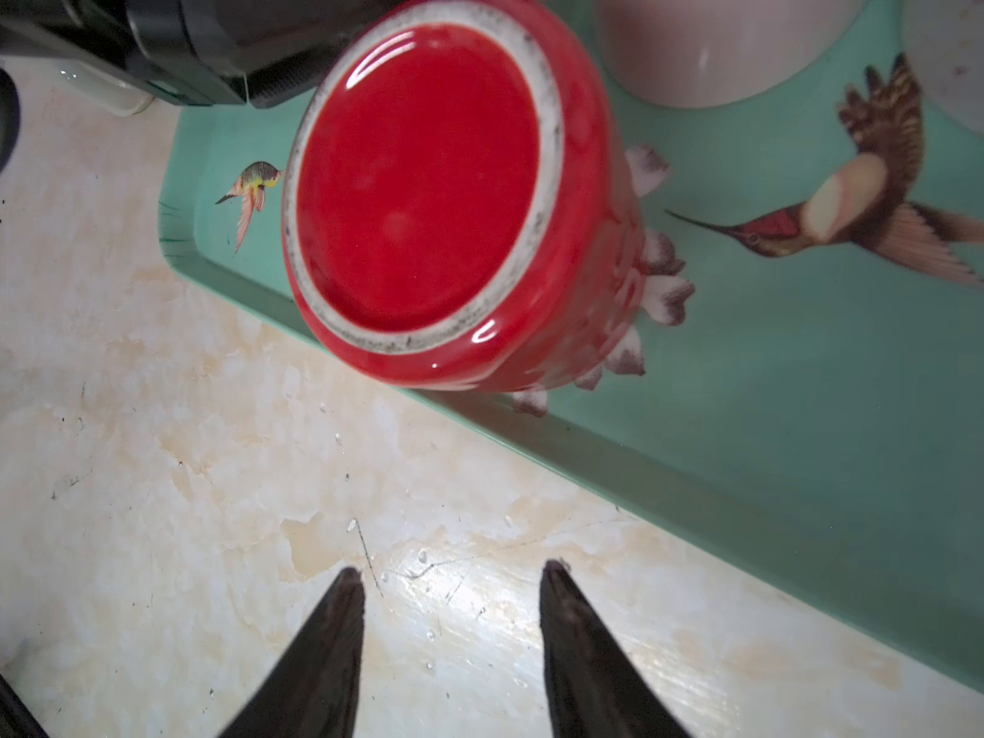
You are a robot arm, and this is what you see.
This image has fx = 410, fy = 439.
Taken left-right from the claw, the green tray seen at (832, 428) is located 4 inches right.
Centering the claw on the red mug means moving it 0 inches right and 3 inches up.
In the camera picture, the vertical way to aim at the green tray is up.
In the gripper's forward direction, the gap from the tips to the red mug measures 1 inch.
